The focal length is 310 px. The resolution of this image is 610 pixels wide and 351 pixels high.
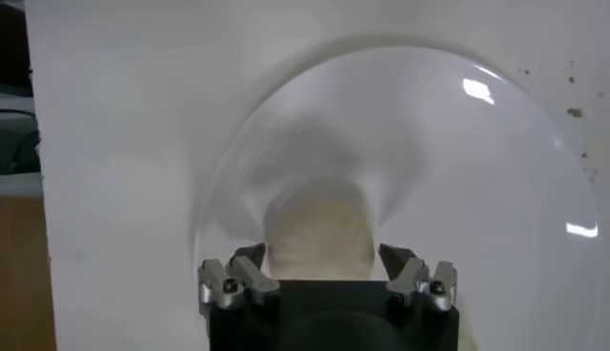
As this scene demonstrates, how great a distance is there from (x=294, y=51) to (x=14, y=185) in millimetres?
811

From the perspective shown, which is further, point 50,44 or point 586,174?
point 586,174

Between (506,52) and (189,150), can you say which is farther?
(506,52)

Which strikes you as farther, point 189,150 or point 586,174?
point 586,174

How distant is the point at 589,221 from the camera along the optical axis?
258mm

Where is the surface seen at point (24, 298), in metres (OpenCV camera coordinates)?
(-0.831, 0.354, 0.908)

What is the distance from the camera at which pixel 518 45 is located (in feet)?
0.884

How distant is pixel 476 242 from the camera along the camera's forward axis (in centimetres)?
26.1

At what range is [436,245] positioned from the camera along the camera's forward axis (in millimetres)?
257

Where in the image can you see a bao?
(317,232)

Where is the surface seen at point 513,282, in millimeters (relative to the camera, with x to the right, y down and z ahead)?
(174, 90, 263)

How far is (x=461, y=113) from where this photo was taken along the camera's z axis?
0.814 feet

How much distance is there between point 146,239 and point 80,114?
106 mm

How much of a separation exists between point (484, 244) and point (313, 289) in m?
0.179

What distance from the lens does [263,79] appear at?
24.7 cm

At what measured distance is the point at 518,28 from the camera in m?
0.270

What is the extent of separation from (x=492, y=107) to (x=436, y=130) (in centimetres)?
4.6

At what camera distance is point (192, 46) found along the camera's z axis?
0.242m
